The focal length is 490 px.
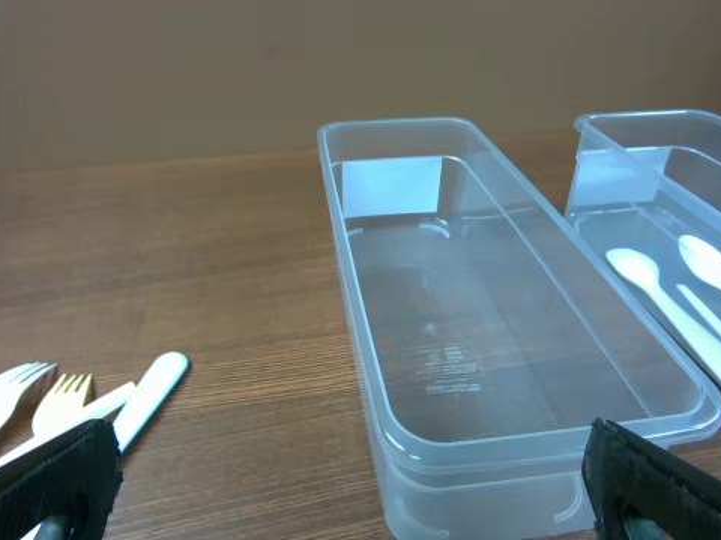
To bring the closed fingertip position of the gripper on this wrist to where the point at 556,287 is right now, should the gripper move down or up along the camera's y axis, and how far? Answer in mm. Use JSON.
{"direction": "up", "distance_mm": 24}

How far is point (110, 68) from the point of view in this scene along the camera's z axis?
0.516 m

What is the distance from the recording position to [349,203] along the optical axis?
44.5 cm

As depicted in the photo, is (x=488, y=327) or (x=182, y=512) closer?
(x=182, y=512)

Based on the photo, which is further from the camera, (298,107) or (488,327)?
(298,107)

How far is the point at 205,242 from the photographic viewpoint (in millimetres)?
440

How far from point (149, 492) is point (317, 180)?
1.201ft

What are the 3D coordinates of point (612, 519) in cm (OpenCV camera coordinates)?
(4.4, 4.4, 8.6)

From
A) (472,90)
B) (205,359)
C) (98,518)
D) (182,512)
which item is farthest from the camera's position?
(472,90)

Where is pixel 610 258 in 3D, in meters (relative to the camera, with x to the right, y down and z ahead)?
(0.209, -0.009, 0.408)

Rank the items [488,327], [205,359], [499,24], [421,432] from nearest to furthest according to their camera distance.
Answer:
[421,432] < [205,359] < [488,327] < [499,24]

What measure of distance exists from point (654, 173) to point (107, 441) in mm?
371

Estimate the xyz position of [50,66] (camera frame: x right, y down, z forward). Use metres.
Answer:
(-0.326, -0.214, 0.504)

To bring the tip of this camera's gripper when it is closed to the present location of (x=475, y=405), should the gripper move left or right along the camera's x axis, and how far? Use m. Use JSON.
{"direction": "right", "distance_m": 0.072}

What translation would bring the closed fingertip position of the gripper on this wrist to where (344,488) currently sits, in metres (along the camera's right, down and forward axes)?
(-0.006, 0.080, 0.158)

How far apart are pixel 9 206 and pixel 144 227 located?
0.536ft

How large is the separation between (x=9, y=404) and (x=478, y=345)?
0.965 feet

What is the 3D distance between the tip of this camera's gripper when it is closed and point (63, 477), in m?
0.049

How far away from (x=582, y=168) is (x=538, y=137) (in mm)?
240

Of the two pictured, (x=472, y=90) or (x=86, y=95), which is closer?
(x=86, y=95)

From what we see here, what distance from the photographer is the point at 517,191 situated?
1.086ft

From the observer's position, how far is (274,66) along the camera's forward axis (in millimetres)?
545

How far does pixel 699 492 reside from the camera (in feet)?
0.216

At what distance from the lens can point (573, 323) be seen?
278 mm

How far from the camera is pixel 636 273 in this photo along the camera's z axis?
15.22 inches

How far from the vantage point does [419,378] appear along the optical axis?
314 millimetres

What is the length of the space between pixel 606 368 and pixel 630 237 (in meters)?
0.173
